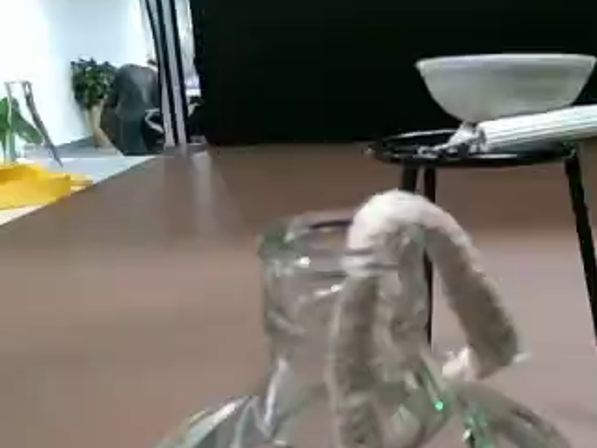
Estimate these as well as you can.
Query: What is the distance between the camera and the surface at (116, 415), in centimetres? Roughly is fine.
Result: Roughly 36 centimetres.
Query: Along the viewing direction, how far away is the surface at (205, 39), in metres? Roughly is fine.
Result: Its depth is about 1.43 metres.
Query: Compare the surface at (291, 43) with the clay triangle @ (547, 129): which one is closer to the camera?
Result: The clay triangle @ (547, 129), it seems.
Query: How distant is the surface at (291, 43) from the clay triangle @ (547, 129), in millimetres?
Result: About 1197 millimetres.
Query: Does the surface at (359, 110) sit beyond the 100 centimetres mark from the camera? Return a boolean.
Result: True
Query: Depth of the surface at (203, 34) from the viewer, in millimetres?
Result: Around 1428 millimetres.
